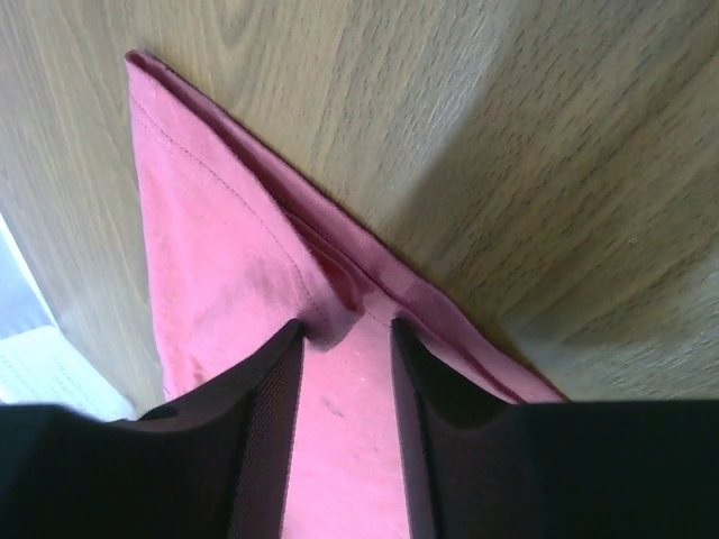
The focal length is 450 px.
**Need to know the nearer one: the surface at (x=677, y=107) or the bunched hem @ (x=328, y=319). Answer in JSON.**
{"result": "surface at (x=677, y=107)"}

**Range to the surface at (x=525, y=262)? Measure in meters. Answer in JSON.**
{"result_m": 0.110}

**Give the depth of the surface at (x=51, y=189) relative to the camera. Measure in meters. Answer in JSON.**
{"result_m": 0.311}

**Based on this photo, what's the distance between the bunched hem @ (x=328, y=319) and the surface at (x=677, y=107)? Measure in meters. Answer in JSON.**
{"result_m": 0.111}

